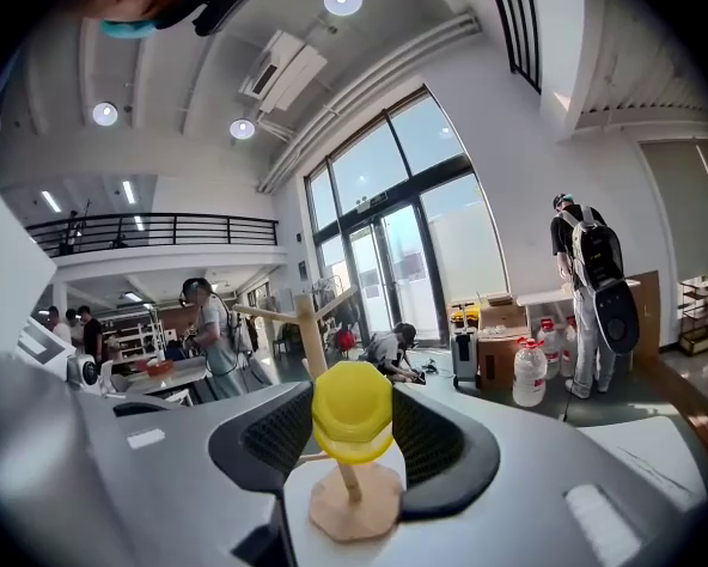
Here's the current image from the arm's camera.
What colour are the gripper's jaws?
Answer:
Black or dark grey
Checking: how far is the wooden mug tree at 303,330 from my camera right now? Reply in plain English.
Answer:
Around 0.21m.
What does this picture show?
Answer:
It shows a wide-angle view from a gripper holding a yellow cup-like object near a wooden peg stand, in a large workspace with people in the background.
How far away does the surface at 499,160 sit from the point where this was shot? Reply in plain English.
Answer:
I'd estimate 1.59m.
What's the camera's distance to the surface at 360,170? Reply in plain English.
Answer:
Around 3.25m.
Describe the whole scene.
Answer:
A gripper with dark jaws holds a yellow object in front of a wooden stand with branching pegs on a pale table. Behind it is a bright, high-ceilinged room with tall glass doors, a railed upper level and several people, some of them wearing backpacks. Large clear bottles and a cardboard box are near the right side of the room.
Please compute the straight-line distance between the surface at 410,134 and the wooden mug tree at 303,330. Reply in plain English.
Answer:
The distance is about 3.57m.
